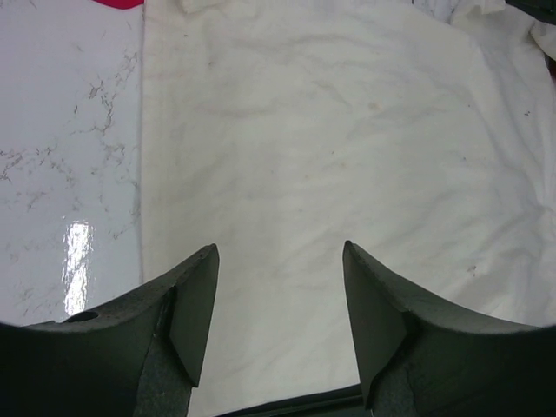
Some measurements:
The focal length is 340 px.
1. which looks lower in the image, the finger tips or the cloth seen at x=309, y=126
the finger tips
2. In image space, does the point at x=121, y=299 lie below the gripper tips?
yes
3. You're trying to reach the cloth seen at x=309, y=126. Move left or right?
right
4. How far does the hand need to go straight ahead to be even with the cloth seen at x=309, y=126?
23.3 cm
